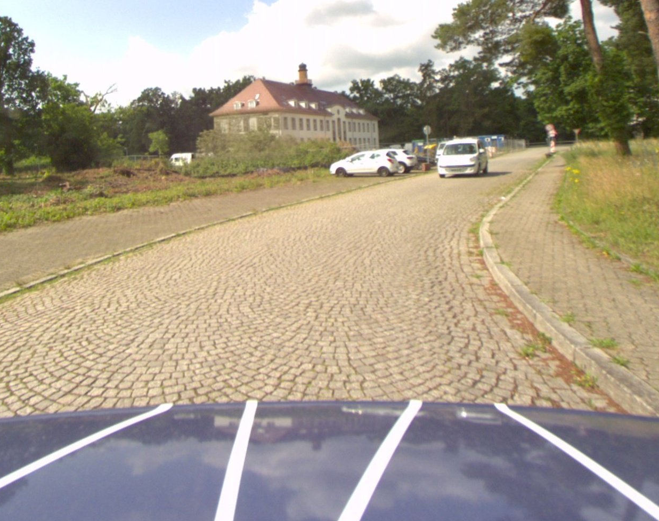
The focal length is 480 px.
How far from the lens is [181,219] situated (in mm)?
13345

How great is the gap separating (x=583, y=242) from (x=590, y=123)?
69345 mm

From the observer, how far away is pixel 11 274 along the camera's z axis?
755 cm

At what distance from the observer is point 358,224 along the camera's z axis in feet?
36.5

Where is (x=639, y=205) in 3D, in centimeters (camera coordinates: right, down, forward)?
(510, -102, 910)

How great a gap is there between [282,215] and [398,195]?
16.9ft

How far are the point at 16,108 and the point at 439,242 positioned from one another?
68.9 m

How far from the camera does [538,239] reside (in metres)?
8.66

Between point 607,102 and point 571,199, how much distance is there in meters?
15.9

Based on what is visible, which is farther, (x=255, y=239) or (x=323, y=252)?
(x=255, y=239)

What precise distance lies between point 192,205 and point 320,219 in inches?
258

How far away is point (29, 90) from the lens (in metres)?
56.1

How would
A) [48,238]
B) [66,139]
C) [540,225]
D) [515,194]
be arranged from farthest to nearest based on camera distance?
1. [66,139]
2. [515,194]
3. [48,238]
4. [540,225]

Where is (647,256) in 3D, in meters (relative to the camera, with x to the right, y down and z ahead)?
(3.73, -0.13, 6.65)

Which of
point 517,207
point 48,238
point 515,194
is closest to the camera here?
point 48,238

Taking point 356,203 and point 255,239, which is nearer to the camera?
point 255,239

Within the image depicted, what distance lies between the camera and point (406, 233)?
9.95 meters

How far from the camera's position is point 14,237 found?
35.9 ft

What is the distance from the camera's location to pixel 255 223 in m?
12.1

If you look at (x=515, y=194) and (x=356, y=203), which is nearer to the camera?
(x=356, y=203)

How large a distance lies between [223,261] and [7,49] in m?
63.9

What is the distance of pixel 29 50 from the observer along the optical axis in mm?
56422

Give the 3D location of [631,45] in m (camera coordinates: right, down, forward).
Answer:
(18.23, -13.25, 30.95)
